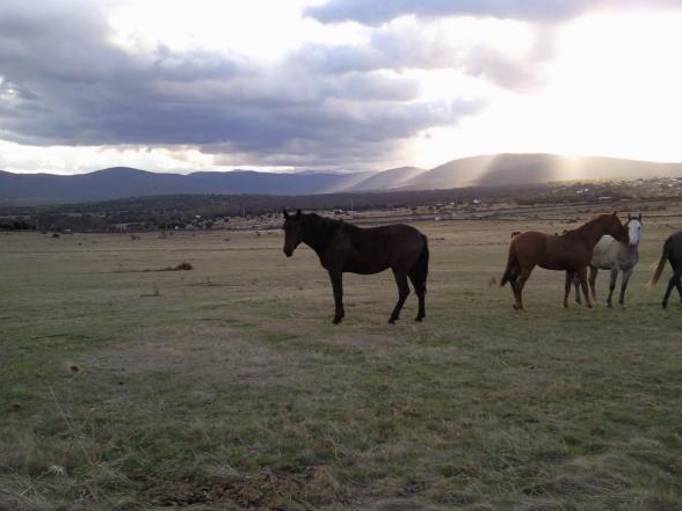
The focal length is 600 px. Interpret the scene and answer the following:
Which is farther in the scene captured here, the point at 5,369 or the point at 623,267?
the point at 623,267

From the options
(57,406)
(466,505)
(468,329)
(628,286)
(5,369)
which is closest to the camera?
(466,505)

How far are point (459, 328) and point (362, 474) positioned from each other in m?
6.84

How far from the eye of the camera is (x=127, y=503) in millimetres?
4809

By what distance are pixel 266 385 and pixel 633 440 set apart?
4393 millimetres

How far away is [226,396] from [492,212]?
70.1 metres

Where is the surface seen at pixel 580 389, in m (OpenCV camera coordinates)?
(3.01, 1.69, 7.56)

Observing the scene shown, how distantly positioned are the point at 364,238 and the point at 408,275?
1481 mm

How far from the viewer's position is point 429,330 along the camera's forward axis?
455 inches

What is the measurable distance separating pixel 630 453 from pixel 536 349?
428cm

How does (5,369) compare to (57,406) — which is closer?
(57,406)

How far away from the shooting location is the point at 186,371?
8.76m

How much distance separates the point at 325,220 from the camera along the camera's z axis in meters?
12.6

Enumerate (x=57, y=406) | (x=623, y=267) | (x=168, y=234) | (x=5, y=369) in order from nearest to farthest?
(x=57, y=406) → (x=5, y=369) → (x=623, y=267) → (x=168, y=234)

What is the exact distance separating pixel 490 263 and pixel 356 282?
31.4 feet

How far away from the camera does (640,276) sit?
21.9 meters

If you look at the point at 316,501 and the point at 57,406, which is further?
the point at 57,406

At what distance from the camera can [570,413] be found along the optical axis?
6746 mm

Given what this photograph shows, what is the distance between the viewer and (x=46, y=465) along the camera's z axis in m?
5.56

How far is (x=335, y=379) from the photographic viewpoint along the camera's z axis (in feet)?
26.9

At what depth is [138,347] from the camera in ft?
34.2

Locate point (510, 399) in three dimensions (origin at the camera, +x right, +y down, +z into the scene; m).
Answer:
(2.04, 1.73, 7.22)

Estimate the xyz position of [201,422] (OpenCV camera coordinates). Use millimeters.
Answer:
(-1505, 1799, 6488)
